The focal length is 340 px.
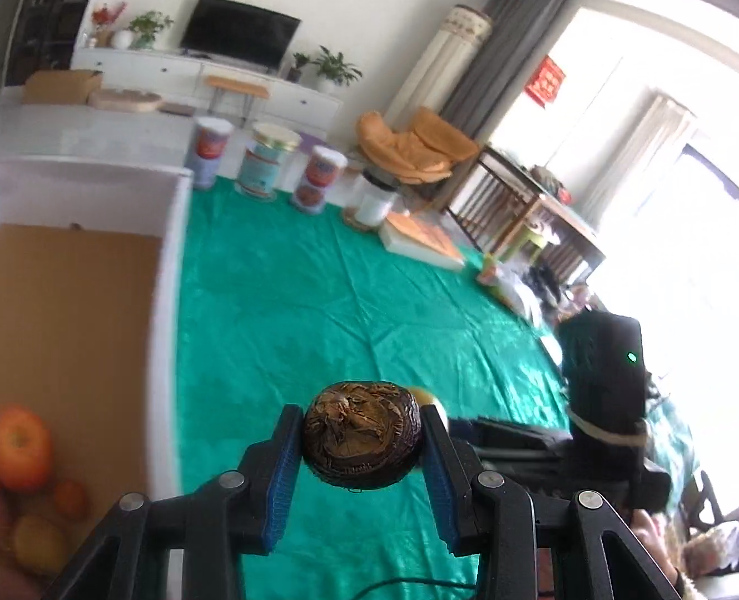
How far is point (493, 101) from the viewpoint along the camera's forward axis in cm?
226.6

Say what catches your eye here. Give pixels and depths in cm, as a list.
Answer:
- white-walled box (168, 314): 22.3 cm
- green tablecloth (307, 320): 43.5 cm

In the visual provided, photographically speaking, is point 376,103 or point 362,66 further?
point 376,103

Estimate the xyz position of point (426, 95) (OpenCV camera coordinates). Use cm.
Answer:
(48.8, -172.5, 248.1)

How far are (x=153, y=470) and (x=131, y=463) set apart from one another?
10.0 centimetres

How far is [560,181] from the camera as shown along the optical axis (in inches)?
112.76

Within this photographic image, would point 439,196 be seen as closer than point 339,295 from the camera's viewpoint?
No

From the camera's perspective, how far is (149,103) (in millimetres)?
1775

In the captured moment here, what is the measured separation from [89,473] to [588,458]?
34.2 centimetres

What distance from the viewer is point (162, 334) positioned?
0.688ft

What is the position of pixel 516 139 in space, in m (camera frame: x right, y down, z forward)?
(1.236, -1.367, 2.466)

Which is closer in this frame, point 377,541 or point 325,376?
point 377,541

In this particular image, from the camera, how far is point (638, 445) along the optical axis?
0.396 feet

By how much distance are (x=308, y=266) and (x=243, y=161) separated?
236 millimetres

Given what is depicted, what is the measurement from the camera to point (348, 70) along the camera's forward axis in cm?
246.5

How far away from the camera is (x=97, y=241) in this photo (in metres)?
0.33

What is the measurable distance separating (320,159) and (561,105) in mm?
2818

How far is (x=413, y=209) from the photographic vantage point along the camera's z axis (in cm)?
252.3
